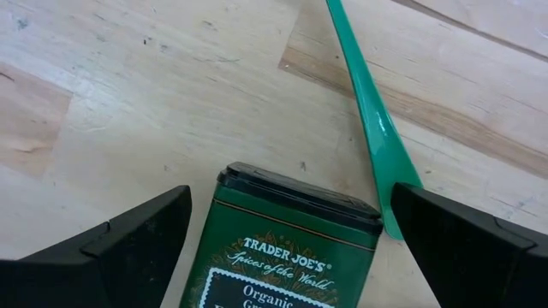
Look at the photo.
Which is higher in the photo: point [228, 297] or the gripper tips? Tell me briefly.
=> The gripper tips are higher in the photo.
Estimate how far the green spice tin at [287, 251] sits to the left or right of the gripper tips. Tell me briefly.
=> Best guess: 0.6 centimetres to the left.
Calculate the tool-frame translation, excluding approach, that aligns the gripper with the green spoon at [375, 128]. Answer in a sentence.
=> Go 3.2 centimetres to the right and 2.5 centimetres up.
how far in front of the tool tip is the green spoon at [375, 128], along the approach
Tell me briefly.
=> 1.6 centimetres along the approach axis.
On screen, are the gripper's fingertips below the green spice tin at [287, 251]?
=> No.
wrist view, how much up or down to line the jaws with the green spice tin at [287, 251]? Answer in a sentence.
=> Shift 0.5 centimetres down to line up.
